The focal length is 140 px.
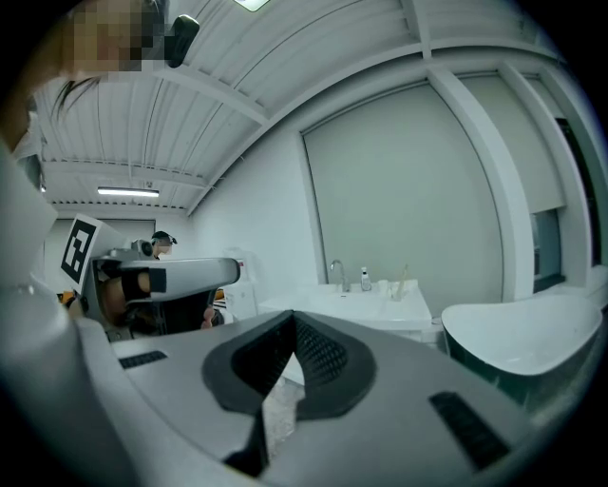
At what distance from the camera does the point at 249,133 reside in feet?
5.036

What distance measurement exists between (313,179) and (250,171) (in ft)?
2.975

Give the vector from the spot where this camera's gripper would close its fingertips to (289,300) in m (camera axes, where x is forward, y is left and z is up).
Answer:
(0.856, 0.089, -0.350)

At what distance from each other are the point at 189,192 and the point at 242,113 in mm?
2332

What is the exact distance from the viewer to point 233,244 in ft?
6.373

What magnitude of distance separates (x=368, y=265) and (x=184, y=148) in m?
2.623

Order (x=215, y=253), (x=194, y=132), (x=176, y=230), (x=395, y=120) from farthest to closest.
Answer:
(x=176, y=230) → (x=215, y=253) → (x=194, y=132) → (x=395, y=120)

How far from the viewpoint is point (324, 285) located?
1.115m

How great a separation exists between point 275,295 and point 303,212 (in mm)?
906

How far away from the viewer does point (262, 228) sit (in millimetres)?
1556

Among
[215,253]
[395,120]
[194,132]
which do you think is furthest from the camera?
[215,253]

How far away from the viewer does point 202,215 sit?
274.7 cm

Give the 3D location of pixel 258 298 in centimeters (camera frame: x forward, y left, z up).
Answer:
(162.9, 53.1, -67.2)

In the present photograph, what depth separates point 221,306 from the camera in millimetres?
1610

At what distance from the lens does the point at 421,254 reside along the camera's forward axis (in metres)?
0.851

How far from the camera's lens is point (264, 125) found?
1.296m

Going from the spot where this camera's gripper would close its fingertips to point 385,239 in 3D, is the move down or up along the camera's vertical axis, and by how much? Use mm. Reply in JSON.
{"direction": "up", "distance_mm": 77}

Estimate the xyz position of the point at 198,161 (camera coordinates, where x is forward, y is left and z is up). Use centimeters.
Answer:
(175.5, 161.6, 125.1)

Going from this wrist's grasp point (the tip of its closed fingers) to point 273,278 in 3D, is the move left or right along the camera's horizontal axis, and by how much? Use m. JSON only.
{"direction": "left", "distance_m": 0.309}

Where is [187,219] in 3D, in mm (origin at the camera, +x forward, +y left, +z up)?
(3255, 3113, 625)

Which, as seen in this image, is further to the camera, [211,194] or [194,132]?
[211,194]

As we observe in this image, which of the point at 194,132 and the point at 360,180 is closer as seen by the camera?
the point at 360,180

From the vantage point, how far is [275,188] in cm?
143.6

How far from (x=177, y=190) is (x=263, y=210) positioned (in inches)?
94.20

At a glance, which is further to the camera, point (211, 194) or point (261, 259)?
point (211, 194)

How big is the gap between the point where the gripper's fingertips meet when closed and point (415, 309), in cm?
67.3

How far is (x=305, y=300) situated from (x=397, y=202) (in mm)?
972
